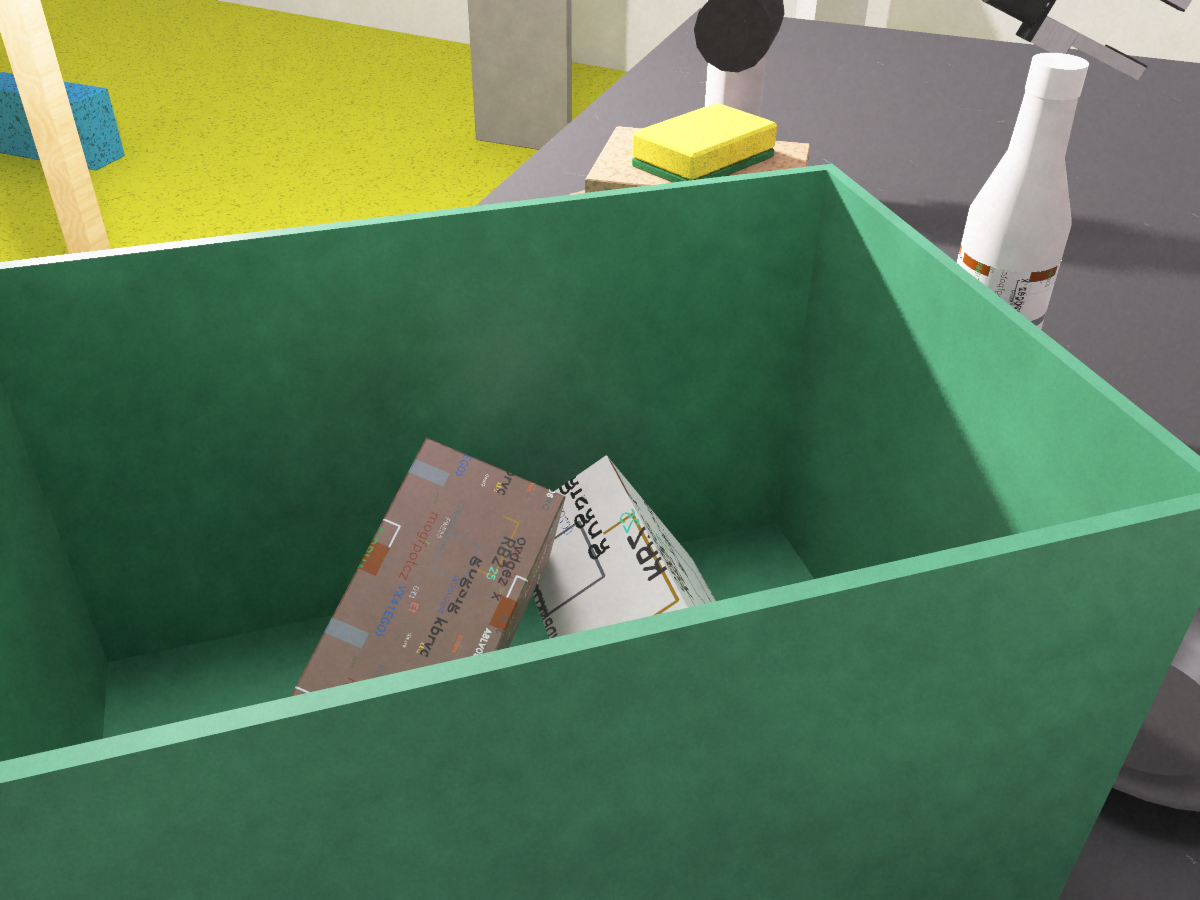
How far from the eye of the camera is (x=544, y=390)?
0.529m

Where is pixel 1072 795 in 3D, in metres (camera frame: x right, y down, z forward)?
(0.170, 0.124, 0.389)

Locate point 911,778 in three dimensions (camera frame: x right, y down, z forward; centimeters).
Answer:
(10.0, 10.5, 34.7)

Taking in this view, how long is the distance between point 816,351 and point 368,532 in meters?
0.244

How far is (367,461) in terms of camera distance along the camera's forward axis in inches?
20.51

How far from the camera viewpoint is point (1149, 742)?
50.9cm

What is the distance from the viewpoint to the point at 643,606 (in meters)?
0.439

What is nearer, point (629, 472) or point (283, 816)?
point (283, 816)

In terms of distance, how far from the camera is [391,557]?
401 millimetres

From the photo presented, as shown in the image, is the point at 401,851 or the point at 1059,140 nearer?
the point at 401,851

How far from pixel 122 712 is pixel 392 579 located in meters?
0.209

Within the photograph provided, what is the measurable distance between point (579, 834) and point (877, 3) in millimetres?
3713

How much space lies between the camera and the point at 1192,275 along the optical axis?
899 millimetres

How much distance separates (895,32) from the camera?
145.5cm

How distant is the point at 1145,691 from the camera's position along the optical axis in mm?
361

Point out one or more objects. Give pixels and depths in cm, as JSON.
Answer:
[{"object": "sponge", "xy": [703, 144], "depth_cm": 69.5}]

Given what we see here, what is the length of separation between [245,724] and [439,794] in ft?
0.191

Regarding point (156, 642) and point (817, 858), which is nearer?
point (817, 858)
